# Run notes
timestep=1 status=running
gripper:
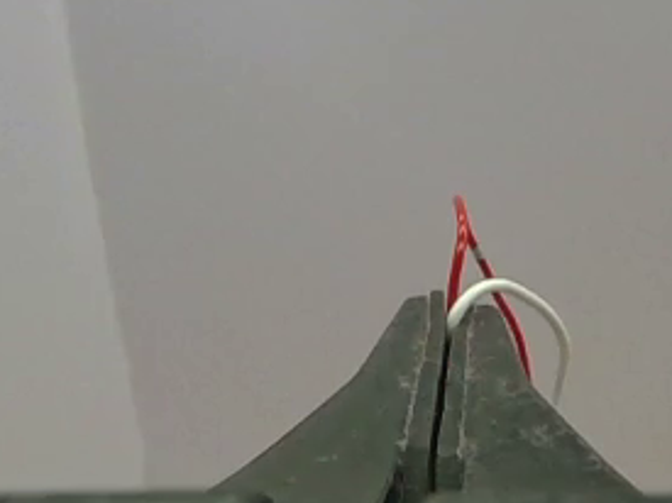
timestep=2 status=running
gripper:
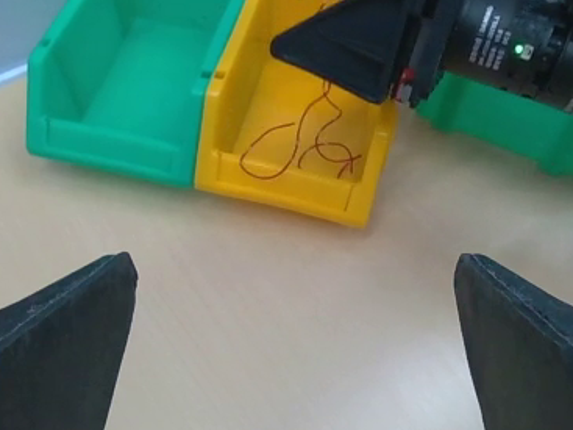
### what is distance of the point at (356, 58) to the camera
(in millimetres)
343 mm

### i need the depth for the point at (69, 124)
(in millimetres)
422 mm

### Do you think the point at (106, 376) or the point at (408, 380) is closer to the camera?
The point at (106, 376)

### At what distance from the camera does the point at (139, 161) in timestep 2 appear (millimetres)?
419 mm

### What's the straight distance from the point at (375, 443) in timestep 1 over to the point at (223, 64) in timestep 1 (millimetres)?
617 mm

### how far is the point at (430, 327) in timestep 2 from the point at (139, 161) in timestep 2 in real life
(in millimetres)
223 mm

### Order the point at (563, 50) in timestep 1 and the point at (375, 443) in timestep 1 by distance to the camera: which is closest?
The point at (375, 443) in timestep 1

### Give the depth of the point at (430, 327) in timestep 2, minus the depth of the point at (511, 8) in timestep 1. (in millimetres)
-216 mm

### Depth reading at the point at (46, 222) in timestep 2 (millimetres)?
436 mm

